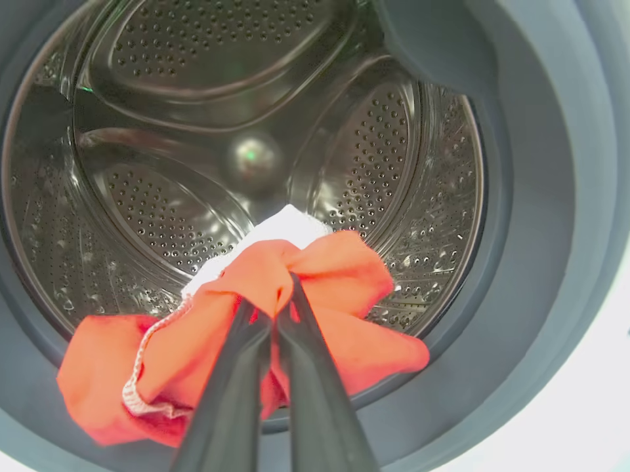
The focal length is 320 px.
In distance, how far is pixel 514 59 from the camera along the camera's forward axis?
0.381 ft

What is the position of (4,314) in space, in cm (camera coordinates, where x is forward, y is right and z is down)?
(18.2, -20.7, 5.2)

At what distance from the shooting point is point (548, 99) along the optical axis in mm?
121

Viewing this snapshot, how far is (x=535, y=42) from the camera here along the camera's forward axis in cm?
11.0

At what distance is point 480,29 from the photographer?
11.4 cm

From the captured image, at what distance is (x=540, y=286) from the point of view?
16.3cm

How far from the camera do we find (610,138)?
0.128 metres

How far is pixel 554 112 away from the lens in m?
0.124

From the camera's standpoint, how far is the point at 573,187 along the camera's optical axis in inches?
5.30

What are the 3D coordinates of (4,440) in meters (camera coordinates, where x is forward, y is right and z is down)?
(0.155, -0.184, 0.122)

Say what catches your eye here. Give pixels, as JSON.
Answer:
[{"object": "grey door seal", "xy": [529, 196]}, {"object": "steel drum", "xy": [181, 131]}]
